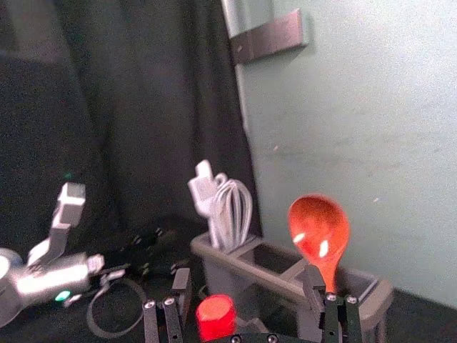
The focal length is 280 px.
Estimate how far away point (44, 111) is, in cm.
71.6
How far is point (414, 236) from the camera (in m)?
0.71
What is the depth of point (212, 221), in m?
0.38
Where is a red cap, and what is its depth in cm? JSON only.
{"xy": [216, 314], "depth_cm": 22.2}
